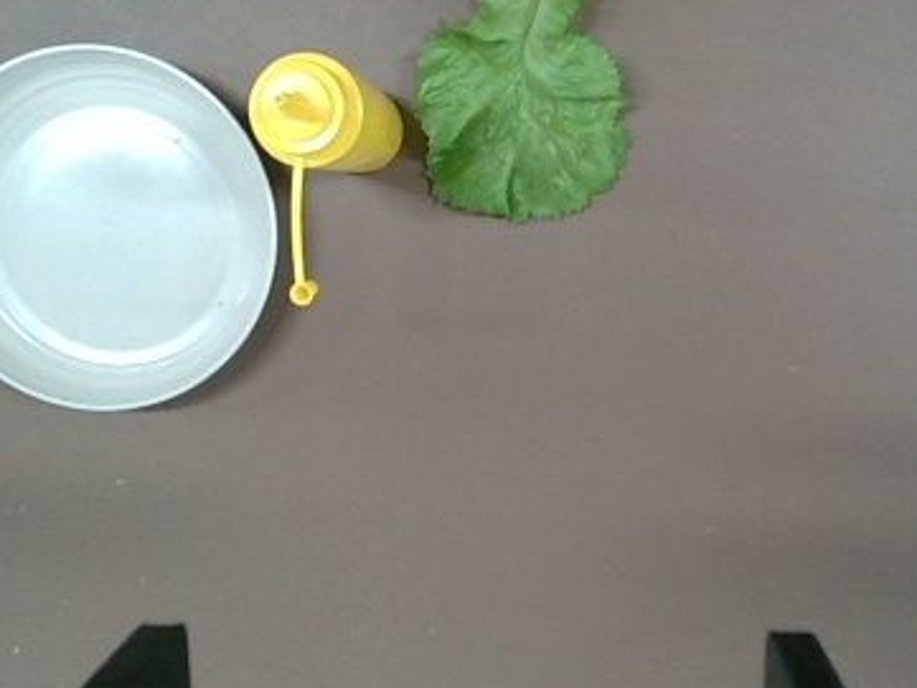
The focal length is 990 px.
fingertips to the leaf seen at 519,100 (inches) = 16.0
